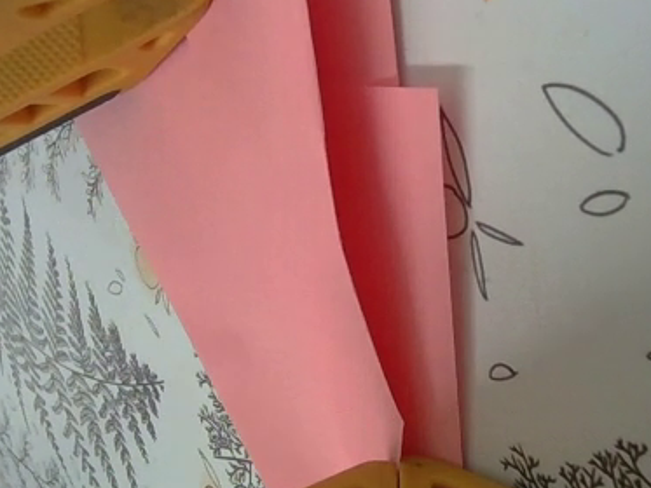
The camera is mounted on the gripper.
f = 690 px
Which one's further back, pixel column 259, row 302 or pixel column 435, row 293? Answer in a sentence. Given pixel column 259, row 302 and pixel column 435, row 293, the farther one from the lens is pixel column 259, row 302.
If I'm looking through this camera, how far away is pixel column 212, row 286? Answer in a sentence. Pixel column 212, row 286 has a depth from the camera of 12.0 cm.
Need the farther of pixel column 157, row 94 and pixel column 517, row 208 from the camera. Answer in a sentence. Looking at pixel column 157, row 94 and pixel column 517, row 208, the one further back is pixel column 157, row 94.
